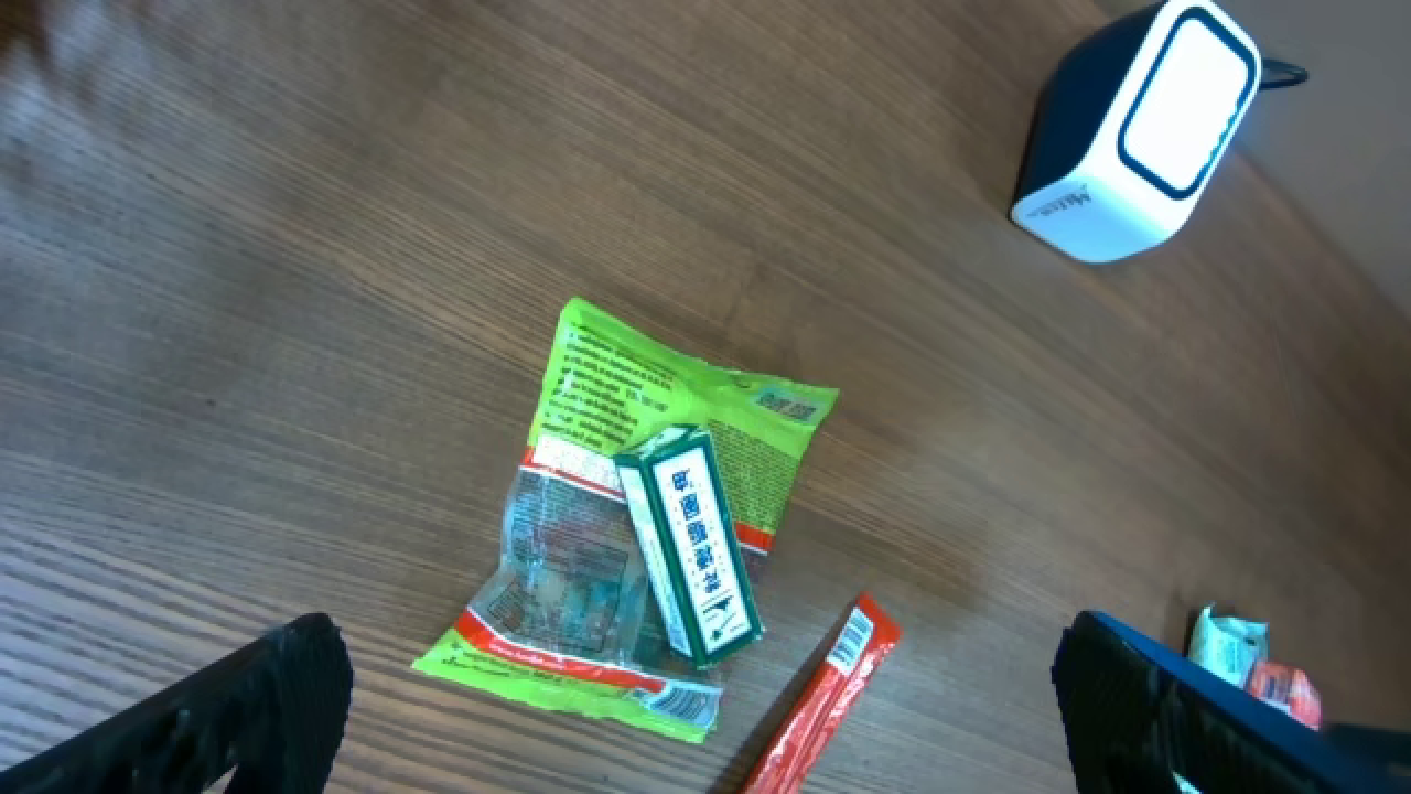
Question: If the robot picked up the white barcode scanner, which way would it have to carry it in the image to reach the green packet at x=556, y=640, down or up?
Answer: down

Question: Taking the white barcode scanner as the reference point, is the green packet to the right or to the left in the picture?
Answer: left

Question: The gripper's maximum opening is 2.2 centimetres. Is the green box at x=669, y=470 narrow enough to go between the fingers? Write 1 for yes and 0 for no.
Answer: 0

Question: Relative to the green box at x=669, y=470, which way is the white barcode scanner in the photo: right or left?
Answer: right

